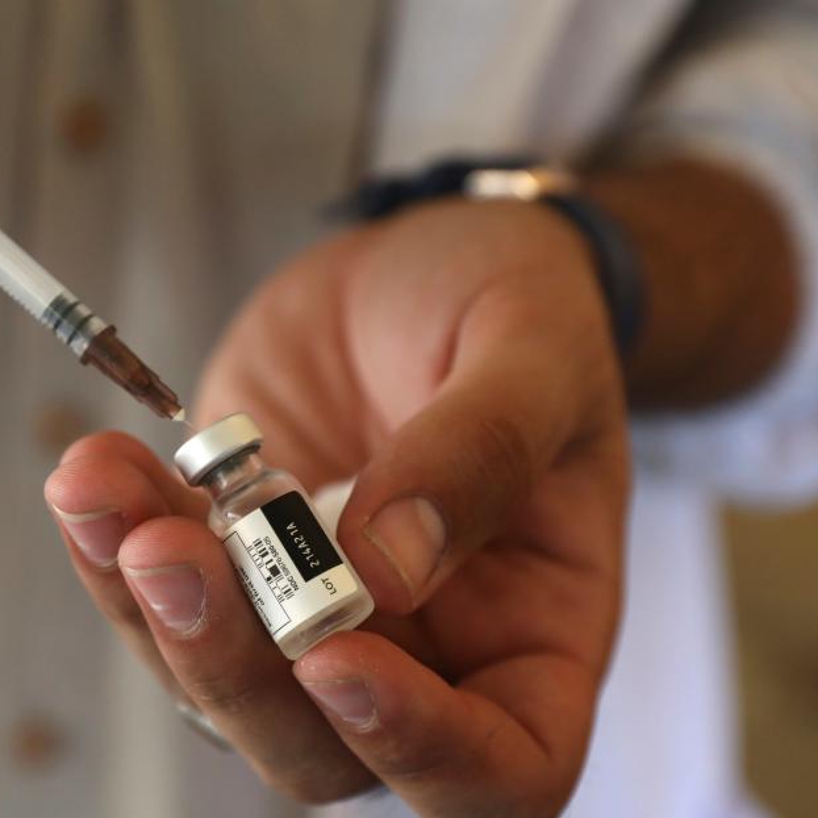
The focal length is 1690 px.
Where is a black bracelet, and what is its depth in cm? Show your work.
Pixel: (562, 200)
Edges: (370, 179), (643, 282)
Apparent span = √((643 − 370)² + (282 − 179)²) = 292 px
Real span ≈ 6.1 cm
Distance from the camera = focal length × real span / apparent span = 1690 × 6.1 / 292 = 35.3 cm
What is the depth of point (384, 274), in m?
0.326
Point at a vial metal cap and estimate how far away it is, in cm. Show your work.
Pixel: (216, 446)
Edges: (178, 470), (254, 424)
Apparent span = √((254 − 178)² + (470 − 424)²) = 89 px
Real span ≈ 1.4 cm
Distance from the camera = focal length × real span / apparent span = 1690 × 1.4 / 89 = 26.6 cm
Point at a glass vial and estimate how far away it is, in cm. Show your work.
Pixel: (272, 538)
Edges: (207, 428), (333, 633)
Apparent span = √((333 − 207)² + (633 − 428)²) = 241 px
Real span ≈ 3.7 cm
Distance from the camera = focal length × real span / apparent span = 1690 × 3.7 / 241 = 25.9 cm
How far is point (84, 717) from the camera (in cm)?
35.4
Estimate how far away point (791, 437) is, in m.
0.415
